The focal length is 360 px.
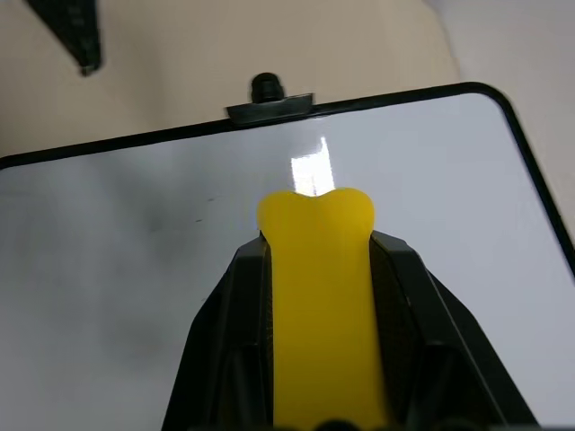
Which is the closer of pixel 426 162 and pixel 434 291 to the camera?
pixel 434 291

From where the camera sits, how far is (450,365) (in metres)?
0.062

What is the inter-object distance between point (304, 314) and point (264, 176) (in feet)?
0.169

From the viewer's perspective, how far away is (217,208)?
11.7 centimetres

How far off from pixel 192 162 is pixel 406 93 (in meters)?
0.078

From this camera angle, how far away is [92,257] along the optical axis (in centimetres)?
11.4

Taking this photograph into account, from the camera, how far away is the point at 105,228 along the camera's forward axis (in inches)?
4.57

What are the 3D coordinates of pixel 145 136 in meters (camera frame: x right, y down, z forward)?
(-0.047, -0.027, 0.121)

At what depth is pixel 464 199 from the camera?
0.115 meters

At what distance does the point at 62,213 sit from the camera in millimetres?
115

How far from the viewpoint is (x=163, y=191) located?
11.8cm

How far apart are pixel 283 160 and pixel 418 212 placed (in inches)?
1.86

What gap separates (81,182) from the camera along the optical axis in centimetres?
11.8

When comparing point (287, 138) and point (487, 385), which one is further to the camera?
point (287, 138)

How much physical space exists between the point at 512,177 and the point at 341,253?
0.223 feet

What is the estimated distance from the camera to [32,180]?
116 mm

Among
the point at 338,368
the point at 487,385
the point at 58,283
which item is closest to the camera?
the point at 487,385

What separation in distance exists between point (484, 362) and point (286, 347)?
0.040 metres

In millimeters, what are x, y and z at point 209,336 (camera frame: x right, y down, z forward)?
(-14, 22, 66)

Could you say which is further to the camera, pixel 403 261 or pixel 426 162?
pixel 426 162

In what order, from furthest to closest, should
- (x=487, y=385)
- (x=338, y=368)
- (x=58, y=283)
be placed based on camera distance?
(x=58, y=283) → (x=338, y=368) → (x=487, y=385)

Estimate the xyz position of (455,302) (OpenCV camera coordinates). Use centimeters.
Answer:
(3.4, 1.7, 6.9)

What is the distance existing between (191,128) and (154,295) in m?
0.057
